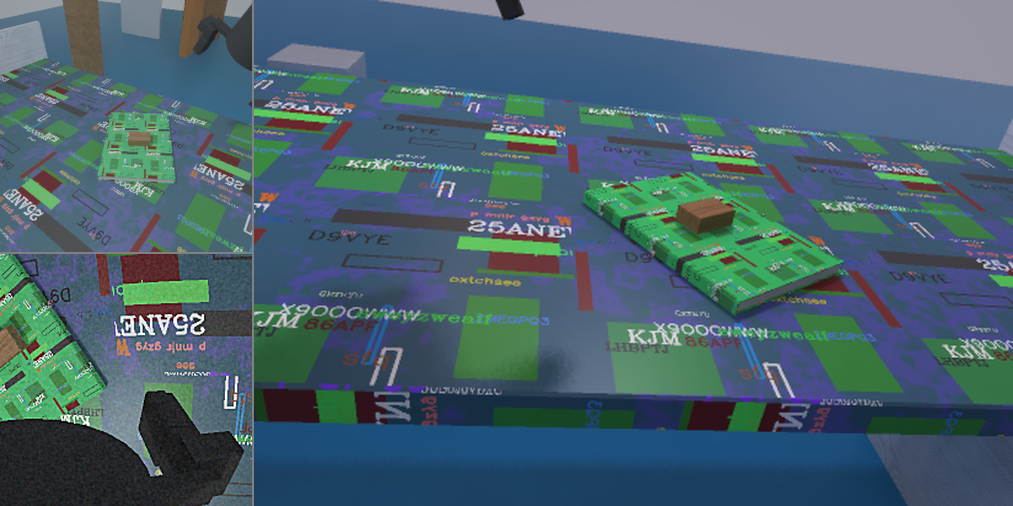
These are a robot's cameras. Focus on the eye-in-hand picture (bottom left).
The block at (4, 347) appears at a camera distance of 0.310 meters.
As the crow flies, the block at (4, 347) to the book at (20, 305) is 0.050 meters.
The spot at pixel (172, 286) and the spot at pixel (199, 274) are 0.029 meters apart.
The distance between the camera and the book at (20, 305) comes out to 0.309 meters.
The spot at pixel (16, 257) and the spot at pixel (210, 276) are 0.206 meters apart.
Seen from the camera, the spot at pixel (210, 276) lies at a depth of 0.275 meters.
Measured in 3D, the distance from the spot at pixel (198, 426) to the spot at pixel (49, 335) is 0.183 meters.
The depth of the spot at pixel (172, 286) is 0.285 meters.
